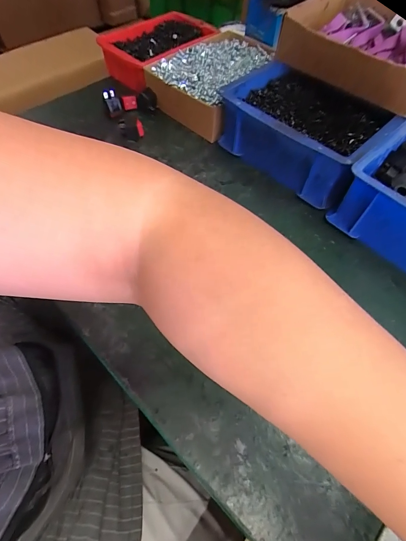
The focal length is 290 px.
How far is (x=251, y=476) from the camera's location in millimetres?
244

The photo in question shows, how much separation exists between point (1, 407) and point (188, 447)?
0.185 m

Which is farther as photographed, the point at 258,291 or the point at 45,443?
the point at 45,443

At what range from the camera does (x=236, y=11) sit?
83.7cm

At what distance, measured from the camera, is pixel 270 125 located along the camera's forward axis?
1.176ft

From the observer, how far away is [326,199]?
0.378 m

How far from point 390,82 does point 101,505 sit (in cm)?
64.4

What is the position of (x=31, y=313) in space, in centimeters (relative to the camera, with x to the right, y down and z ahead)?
(-24.4, 6.1, 41.4)

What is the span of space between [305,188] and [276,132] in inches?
3.24

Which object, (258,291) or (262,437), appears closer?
(258,291)

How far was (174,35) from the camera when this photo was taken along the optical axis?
0.563m

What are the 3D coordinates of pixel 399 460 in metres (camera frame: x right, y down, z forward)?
(0.077, 0.075, 0.115)

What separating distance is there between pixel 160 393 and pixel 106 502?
20.5 cm

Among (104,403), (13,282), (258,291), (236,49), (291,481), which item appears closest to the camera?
(258,291)

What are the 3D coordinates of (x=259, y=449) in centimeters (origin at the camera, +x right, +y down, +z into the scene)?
(4.9, 15.6, 25.2)

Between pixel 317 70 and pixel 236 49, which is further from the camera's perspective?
pixel 236 49

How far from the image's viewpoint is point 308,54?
395 mm

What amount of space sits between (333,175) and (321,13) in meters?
0.319

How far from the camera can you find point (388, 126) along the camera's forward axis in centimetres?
36.0

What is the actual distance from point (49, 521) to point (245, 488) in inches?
9.52

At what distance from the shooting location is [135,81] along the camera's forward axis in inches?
19.86

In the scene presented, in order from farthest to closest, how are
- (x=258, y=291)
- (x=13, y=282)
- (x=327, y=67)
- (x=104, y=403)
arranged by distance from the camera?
(x=104, y=403)
(x=327, y=67)
(x=13, y=282)
(x=258, y=291)

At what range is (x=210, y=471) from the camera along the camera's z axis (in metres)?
0.246
